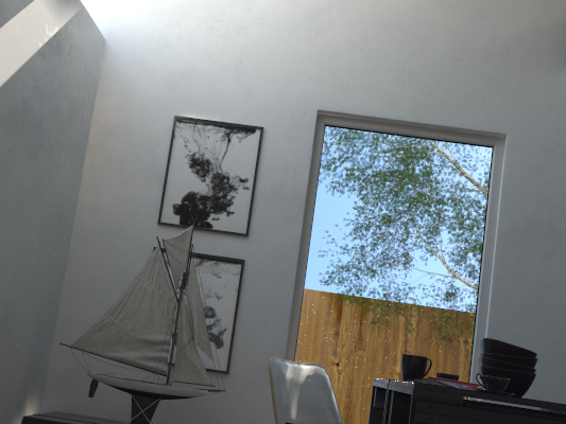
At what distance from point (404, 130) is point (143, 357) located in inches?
71.2

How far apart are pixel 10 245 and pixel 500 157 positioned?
251 cm

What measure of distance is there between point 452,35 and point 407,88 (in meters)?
0.38

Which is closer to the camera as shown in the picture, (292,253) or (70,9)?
(70,9)

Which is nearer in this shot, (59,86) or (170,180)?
(59,86)

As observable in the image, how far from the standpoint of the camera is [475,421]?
7.56 ft

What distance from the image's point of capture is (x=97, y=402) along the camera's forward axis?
464 centimetres

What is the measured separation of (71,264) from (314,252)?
49.5 inches

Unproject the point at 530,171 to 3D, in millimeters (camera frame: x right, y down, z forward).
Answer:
(1261, -208, 4770)

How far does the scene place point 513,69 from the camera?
15.9 ft

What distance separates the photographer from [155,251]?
4.30 metres

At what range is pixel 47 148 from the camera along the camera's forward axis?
4.20 m

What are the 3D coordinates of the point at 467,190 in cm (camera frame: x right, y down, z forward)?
(96, -11, 485)

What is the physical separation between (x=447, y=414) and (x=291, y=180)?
2604mm

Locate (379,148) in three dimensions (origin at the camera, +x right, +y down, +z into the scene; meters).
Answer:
(0.51, -0.33, 4.91)

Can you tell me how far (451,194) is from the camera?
4.85 metres

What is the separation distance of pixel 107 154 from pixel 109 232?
1.37ft

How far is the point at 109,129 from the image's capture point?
4.87 meters

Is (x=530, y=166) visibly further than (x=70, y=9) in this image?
Yes

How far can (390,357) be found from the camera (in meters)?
4.72

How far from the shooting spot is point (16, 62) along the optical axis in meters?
3.68
